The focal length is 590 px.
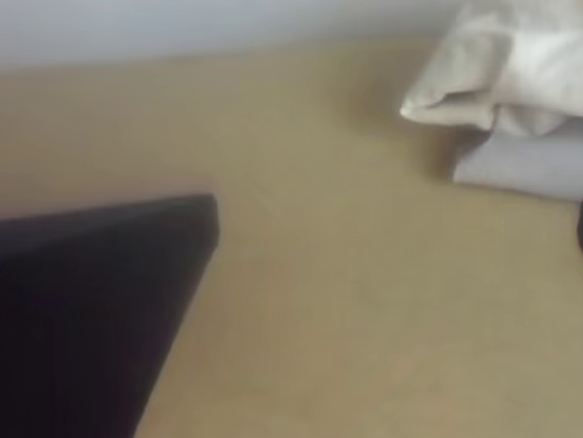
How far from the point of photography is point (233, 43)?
73.5 cm

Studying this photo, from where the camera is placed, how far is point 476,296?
0.263 metres

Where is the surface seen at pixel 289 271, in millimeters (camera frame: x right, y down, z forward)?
(-1, 28, 311)

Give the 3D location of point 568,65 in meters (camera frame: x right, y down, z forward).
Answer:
(0.145, -0.077, 0.277)

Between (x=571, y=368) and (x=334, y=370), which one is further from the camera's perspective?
(x=334, y=370)

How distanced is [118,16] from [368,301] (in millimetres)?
643

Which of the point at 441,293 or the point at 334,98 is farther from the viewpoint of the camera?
the point at 334,98

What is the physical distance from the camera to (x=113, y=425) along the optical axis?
3.22 inches

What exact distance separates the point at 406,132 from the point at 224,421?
0.241m

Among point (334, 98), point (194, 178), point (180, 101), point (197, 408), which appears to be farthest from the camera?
point (180, 101)

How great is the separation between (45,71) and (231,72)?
307 mm

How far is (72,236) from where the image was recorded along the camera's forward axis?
0.239 ft

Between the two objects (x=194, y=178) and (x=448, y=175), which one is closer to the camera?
(x=448, y=175)

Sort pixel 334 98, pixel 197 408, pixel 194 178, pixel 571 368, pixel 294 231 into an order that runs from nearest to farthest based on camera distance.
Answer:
pixel 571 368 < pixel 197 408 < pixel 294 231 < pixel 194 178 < pixel 334 98

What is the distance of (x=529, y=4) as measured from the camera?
292 millimetres

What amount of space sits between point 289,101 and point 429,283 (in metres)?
0.247

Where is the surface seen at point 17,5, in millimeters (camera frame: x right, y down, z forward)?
(-447, -301, 818)

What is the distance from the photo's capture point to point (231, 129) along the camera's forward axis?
462 millimetres

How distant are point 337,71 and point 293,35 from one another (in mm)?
214

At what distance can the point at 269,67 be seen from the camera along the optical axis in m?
0.554

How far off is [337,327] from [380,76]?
0.280 meters

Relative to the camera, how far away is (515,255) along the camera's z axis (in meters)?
0.276

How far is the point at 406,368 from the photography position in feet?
0.793
